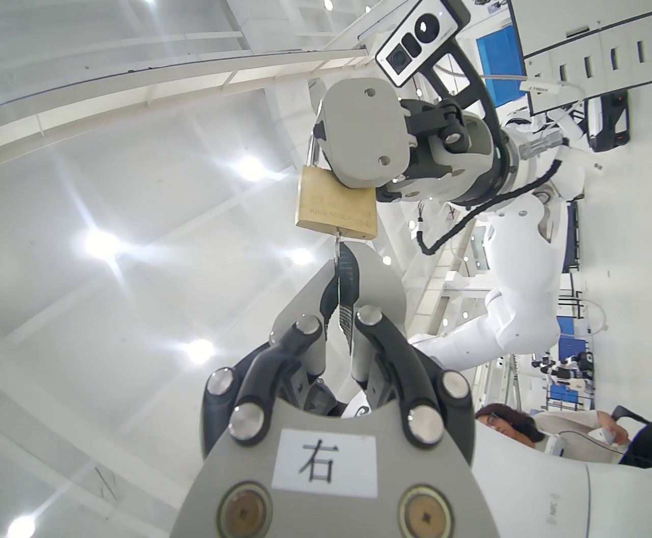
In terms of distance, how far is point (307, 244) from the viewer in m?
3.917

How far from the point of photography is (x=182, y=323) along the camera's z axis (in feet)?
9.166

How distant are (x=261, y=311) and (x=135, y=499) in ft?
8.922

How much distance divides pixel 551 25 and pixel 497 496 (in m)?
1.964

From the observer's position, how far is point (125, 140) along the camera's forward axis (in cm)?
240.3

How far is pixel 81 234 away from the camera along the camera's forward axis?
7.147 feet

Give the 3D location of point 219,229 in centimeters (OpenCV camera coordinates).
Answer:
(-144.1, -33.1, 305.2)

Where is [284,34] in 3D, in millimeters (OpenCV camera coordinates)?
(-756, -3416, 3580)

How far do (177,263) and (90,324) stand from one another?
1010 millimetres

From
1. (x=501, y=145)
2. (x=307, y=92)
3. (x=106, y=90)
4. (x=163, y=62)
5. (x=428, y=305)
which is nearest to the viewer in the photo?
(x=501, y=145)

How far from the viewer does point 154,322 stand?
2604 mm

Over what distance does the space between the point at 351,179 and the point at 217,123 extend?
3642mm

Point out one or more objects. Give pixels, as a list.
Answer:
- silver key (337, 243)

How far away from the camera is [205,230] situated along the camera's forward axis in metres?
2.942

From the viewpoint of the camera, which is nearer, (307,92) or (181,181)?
(181,181)

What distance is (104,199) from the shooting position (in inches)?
90.61

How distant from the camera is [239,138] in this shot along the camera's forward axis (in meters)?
3.206

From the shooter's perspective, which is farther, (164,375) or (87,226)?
(164,375)
